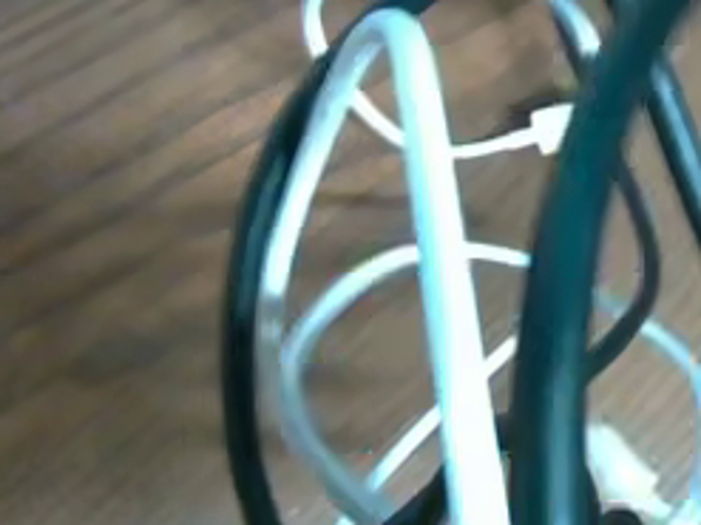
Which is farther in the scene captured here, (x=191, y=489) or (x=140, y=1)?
(x=140, y=1)

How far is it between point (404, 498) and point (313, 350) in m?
0.044

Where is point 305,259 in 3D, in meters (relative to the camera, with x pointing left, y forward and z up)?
(0.010, 0.248, 0.001)

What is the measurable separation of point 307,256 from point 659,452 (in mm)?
107

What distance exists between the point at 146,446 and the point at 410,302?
0.236ft

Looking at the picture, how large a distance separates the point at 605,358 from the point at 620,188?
0.051 meters

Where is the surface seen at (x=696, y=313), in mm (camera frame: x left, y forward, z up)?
(-98, 250, -15)

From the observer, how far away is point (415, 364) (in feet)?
0.795

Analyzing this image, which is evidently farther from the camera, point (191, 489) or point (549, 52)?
point (549, 52)

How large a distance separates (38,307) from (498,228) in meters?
0.115

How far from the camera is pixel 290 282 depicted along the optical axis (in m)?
0.246

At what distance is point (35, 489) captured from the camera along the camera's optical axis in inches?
9.08

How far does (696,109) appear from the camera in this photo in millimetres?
268

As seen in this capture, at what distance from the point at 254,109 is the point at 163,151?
2.6 centimetres

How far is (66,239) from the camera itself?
0.246 meters

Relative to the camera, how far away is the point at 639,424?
0.241 m

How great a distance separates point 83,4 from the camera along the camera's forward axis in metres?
0.264

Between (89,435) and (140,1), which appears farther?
(140,1)

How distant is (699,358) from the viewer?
0.247 metres

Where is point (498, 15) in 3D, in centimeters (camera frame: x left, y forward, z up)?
(-4.4, 27.2, 7.4)

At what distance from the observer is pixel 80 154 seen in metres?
0.252
